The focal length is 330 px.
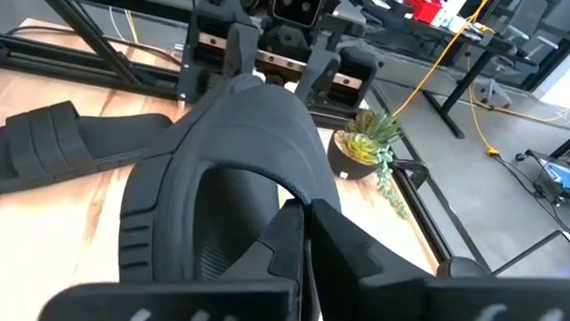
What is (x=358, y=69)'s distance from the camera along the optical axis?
331mm

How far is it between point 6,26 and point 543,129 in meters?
5.170

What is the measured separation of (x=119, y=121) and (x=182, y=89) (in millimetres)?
148

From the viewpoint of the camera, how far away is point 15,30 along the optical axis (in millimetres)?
565

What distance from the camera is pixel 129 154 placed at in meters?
0.437

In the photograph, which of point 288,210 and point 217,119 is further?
point 217,119

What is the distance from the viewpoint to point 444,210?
2.246 m

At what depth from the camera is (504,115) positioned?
409.2 centimetres

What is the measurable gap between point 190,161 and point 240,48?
0.731 ft

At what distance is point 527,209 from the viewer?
2.633 m

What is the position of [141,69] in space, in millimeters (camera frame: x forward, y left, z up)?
(580, 260, 164)

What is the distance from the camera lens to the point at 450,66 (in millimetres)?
4537

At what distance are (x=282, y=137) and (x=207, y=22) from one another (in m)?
0.239

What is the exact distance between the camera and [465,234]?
6.937ft

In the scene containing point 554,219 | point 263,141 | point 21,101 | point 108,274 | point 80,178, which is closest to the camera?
point 263,141

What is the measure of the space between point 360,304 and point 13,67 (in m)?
0.656

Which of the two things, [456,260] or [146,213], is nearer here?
[146,213]

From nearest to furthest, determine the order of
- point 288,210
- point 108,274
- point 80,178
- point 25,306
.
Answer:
point 288,210 → point 25,306 → point 108,274 → point 80,178

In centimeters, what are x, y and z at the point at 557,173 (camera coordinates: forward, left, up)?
(299.8, -248.9, -11.9)

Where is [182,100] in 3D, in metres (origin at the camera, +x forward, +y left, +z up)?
(0.577, 0.183, 0.108)

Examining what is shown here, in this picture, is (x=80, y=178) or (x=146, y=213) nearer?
(x=146, y=213)

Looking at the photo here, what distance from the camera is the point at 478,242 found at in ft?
6.954

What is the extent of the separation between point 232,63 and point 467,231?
2295 mm
